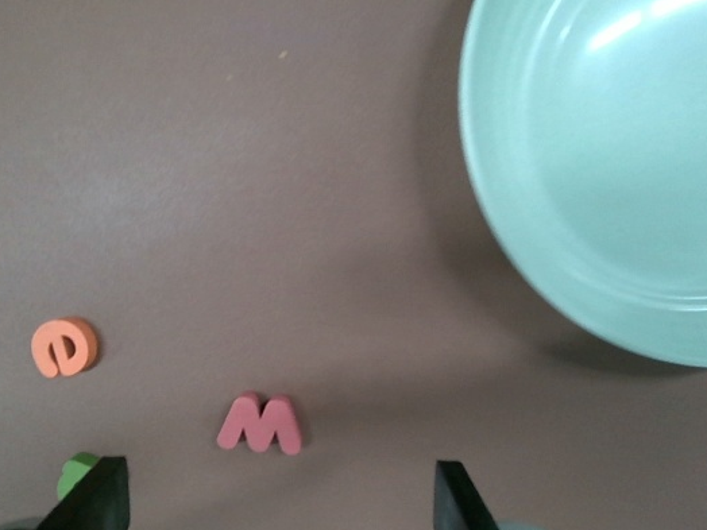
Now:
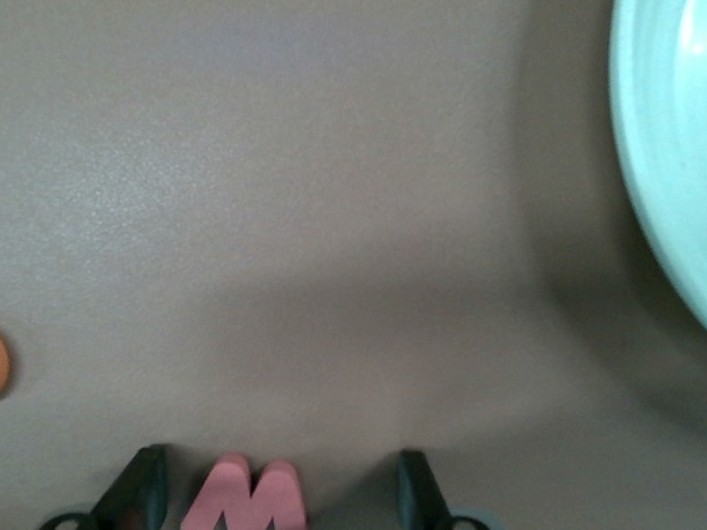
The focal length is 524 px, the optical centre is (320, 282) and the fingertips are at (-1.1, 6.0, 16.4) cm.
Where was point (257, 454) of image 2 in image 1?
[263, 389]
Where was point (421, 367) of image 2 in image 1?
[369, 326]
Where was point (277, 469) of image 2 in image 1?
[277, 400]
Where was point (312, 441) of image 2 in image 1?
[299, 380]
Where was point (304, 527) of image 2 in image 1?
[297, 436]
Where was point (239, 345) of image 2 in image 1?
[245, 320]
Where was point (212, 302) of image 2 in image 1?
[225, 293]
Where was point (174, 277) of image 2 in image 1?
[199, 278]
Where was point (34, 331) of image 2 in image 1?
[111, 320]
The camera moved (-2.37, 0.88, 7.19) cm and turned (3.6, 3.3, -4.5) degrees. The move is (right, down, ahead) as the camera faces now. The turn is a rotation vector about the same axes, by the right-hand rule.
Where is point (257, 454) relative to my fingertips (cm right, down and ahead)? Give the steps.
In image 1: (263, 389)
Lens distortion: small
Corrected for the turn = (263, 389) rotated by (-3.6, -3.3, 4.5) degrees = (221, 419)
Shift in x = 221 − 257 = -36 px
Pixels from centre = 221 − 320 = -99 px
Depth = (focal length × move right − pixels from centre × move ahead) / shift = (524 × (-2.37) − (-99) × 7.19) / (-36) = (-1241.88 − (-711.81)) / (-36) = -530.07 / (-36) = 14.7 cm
Right of the camera = (x − centre x) × depth / focal length = (257 − 320) × 14.7 / 524 = -1.8 cm
Down from the camera = (y − centre y) × depth / focal length = (454 − 282) × 14.7 / 524 = 4.8 cm
From the fingertips = (right, down, depth) − fingertips = (-1.8, 4.8, 14.7) − (-1.1, 6.0, 16.4) = (-0.7, -1.2, -1.7) cm
Between the fingers? maybe
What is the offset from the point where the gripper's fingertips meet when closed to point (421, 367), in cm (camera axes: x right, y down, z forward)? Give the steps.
In image 1: (369, 326)
Lens distortion: small
Corrected for the turn = (369, 326) rotated by (-3.6, -3.3, 4.5) degrees = (334, 362)
Shift in x = 334 − 421 = -87 px
Pixels from centre = 334 − 320 = 14 px
Depth = (focal length × move right − pixels from centre × move ahead) / shift = (524 × (-2.37) − 14 × 7.19) / (-87) = (-1241.88 − 100.66) / (-87) = -1342.54 / (-87) = 15.4 cm
Right of the camera = (x − centre x) × depth / focal length = (421 − 320) × 15.4 / 524 = 3.0 cm
Down from the camera = (y − centre y) × depth / focal length = (367 − 282) × 15.4 / 524 = 2.5 cm
From the fingertips = (right, down, depth) − fingertips = (3.0, 2.5, 15.4) − (-1.1, 6.0, 16.4) = (4.1, -3.5, -1.0) cm
Between the fingers? no
